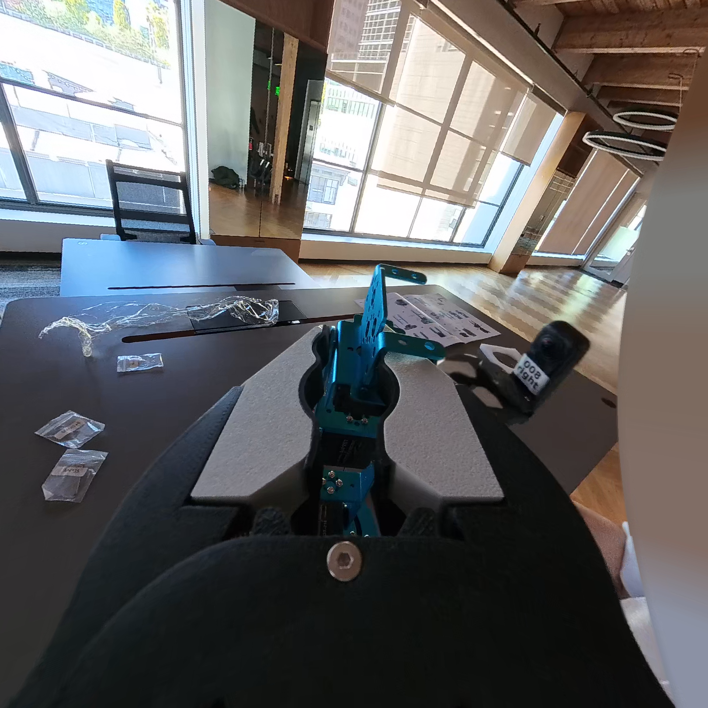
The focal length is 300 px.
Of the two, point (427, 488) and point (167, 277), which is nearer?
point (427, 488)

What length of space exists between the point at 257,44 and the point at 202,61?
0.43 m

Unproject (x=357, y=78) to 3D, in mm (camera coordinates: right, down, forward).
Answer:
(38, -3012, 3246)

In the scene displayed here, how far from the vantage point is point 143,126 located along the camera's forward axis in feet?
8.55

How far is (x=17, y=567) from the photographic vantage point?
266mm

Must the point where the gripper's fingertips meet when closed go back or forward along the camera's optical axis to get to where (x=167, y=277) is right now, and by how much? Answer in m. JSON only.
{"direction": "forward", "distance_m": 1.353}

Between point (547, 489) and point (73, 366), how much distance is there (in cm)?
60.8

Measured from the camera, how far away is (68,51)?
216.5cm

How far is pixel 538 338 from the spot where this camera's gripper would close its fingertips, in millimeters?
261

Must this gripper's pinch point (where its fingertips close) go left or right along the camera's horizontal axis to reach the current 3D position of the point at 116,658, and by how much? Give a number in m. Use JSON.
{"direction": "left", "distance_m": 0.032}

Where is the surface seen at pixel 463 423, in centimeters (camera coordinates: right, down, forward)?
(3.0, 1.9, 8.1)

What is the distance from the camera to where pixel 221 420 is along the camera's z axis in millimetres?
83

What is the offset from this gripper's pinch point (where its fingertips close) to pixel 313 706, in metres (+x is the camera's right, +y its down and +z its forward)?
(-0.004, 0.058, -0.116)

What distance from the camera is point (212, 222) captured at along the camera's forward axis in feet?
9.07

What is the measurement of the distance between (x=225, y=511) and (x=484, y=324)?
3.515ft

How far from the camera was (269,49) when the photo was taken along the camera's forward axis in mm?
2264

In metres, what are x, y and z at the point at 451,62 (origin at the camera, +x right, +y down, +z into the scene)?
(1.230, -3.668, 3.733)

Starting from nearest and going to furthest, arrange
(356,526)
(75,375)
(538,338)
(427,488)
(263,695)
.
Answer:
1. (263,695)
2. (427,488)
3. (356,526)
4. (538,338)
5. (75,375)

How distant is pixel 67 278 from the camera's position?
1.29 meters

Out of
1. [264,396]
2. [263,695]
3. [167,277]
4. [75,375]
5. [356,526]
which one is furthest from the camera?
[167,277]

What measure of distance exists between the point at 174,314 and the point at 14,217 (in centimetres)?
303.7

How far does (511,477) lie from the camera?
0.220 ft

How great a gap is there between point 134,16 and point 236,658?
3.76 metres

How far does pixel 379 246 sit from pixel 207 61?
2.85 metres

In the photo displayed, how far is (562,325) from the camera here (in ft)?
0.97

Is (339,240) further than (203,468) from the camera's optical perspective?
Yes

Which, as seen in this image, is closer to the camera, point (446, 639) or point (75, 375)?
point (446, 639)
